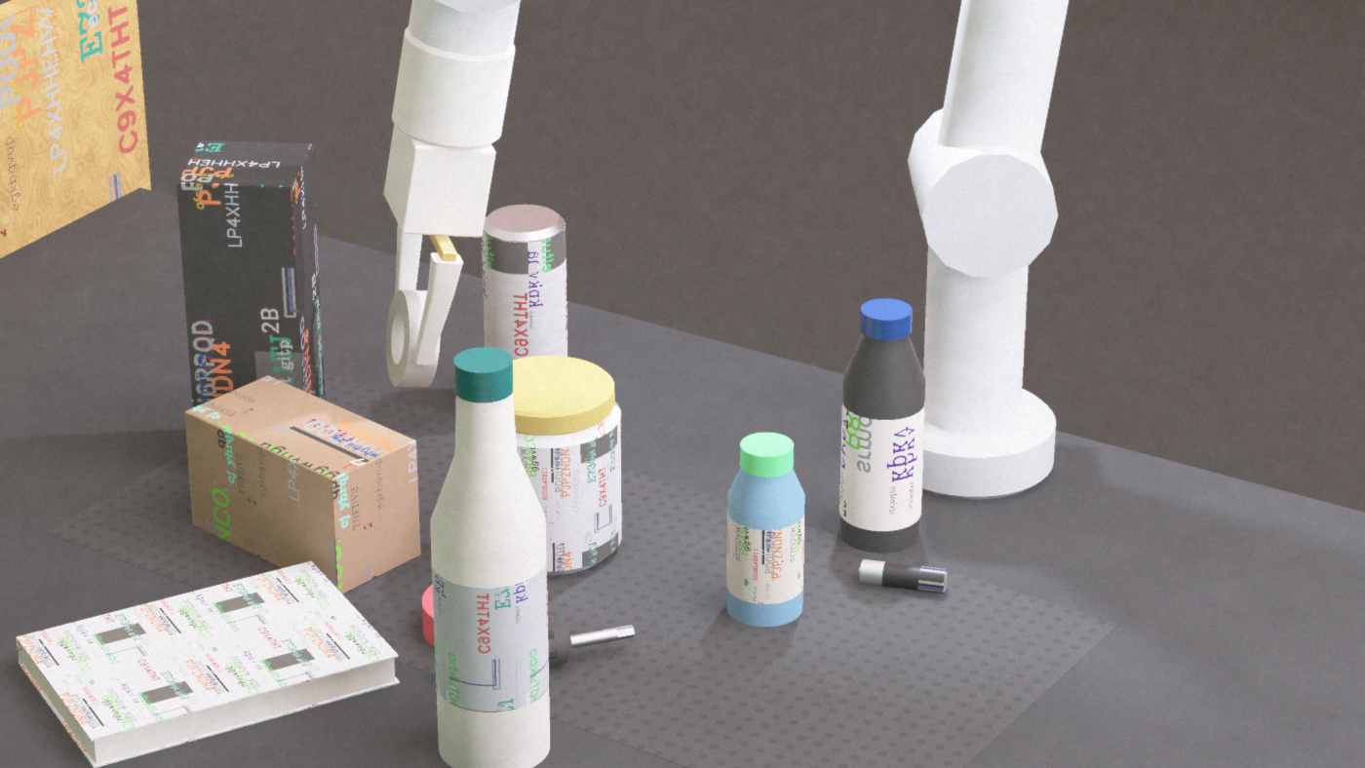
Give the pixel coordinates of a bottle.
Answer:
(882, 434)

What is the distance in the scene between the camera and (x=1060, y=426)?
12.003 ft

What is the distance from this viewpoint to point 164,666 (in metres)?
1.809

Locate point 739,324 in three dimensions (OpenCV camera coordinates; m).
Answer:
(0.068, -0.071, 3.897)

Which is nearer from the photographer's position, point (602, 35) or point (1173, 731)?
point (1173, 731)

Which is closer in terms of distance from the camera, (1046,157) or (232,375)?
(232,375)

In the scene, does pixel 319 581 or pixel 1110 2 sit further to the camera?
pixel 1110 2

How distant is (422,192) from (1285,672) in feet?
1.871

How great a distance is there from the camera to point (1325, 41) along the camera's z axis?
475.9 cm

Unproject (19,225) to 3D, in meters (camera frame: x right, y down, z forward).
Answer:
(-0.475, -0.113, 2.356)

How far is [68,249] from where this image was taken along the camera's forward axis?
236.0 cm

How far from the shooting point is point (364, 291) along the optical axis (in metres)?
2.295

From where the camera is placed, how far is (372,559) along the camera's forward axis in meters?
1.926

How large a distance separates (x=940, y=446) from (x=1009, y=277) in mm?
114

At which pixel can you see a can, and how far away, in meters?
(525,281), 2.064 meters

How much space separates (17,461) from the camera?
206.6 cm

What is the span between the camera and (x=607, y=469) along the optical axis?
6.298 ft

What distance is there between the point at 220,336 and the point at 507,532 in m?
0.387

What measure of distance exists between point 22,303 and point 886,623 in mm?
721
